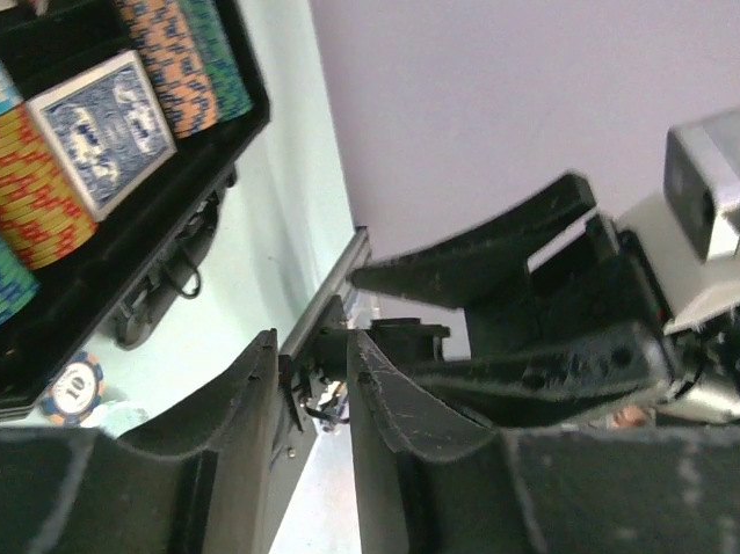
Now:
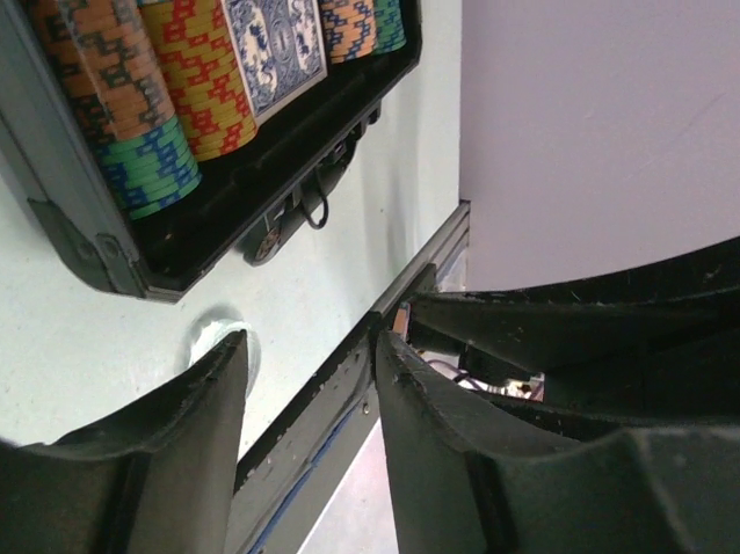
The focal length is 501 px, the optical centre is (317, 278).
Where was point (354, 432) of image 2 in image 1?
[286, 476]
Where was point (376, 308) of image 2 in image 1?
[284, 352]
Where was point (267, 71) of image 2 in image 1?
[104, 163]
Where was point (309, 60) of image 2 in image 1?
[150, 143]
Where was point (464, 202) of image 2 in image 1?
[361, 228]
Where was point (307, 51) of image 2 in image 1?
[147, 134]
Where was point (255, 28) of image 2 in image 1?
[82, 127]
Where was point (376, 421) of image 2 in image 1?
[307, 457]
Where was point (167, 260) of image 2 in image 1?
[10, 376]
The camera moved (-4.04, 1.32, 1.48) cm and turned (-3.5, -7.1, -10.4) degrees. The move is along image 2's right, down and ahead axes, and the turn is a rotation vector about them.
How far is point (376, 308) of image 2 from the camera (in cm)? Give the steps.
In image 1: (284, 352)
Lens distortion: small
Corrected for the turn = (284, 352) rotated by (3.5, 7.1, 10.4) degrees = (336, 319)
Shift in x = 336 - 376 = -40 px
Pixels from centre = 336 - 317 = 19 px
Depth = (focal length * move right - pixels from centre * move ahead) / shift = (501 * (-4.04) - 19 * 1.48) / (-40) = (-2024.04 - 28.12) / (-40) = -2052.16 / (-40) = 51.3 cm
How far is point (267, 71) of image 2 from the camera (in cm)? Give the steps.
In image 1: (104, 163)
Lens distortion: small
Corrected for the turn = (104, 163) rotated by (3.5, 7.1, 10.4) degrees = (197, 105)
Shift in x = 197 - 267 = -70 px
Pixels from centre = 197 - 317 = -120 px
Depth = (focal length * move right - pixels from centre * move ahead) / shift = (501 * (-4.04) - (-120) * 1.48) / (-70) = (-2024.04 - (-177.6)) / (-70) = -1846.44 / (-70) = 26.4 cm
